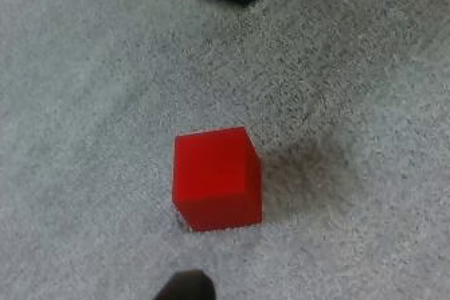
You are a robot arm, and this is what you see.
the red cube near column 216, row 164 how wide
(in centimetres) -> roughly 5 cm
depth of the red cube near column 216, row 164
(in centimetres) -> roughly 41 cm
